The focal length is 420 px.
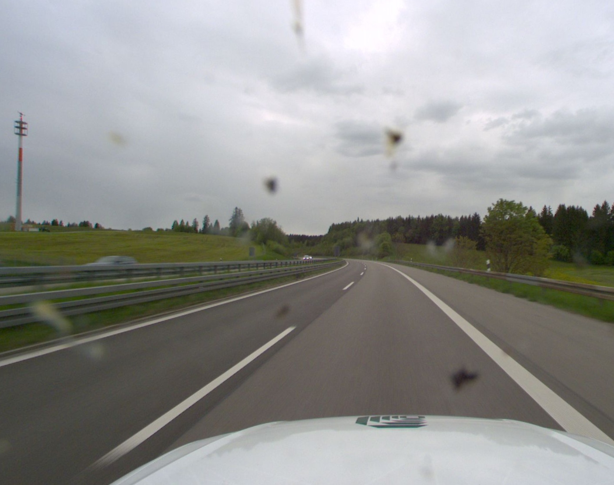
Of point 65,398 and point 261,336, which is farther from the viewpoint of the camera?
point 261,336

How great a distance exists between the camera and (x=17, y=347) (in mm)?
8339

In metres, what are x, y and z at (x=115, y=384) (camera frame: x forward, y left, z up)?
(5.73, 2.28, -1.74)

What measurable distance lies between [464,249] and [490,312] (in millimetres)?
53272

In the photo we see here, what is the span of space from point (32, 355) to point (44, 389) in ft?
8.59

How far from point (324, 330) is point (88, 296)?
258 inches

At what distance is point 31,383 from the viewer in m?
6.13

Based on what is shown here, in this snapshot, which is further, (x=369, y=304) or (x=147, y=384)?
(x=369, y=304)

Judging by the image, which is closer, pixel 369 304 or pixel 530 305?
pixel 530 305

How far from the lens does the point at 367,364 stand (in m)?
5.86

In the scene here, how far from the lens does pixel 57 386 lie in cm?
584

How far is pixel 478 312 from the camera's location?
412 inches

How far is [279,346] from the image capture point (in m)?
7.46

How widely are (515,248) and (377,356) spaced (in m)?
36.1

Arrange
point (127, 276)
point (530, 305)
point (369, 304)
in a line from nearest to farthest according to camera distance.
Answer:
point (530, 305)
point (369, 304)
point (127, 276)

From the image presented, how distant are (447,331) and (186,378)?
481 cm

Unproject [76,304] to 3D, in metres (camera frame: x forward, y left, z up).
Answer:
(10.42, 4.90, -1.36)

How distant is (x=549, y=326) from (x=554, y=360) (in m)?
3.00

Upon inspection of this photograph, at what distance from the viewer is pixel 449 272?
32649mm

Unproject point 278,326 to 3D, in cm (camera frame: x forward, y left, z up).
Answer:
(977, 53, -186)

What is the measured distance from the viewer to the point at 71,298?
450 inches

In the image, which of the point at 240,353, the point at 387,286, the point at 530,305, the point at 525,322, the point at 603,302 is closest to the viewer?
the point at 240,353

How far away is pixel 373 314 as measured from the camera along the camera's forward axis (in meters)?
11.0
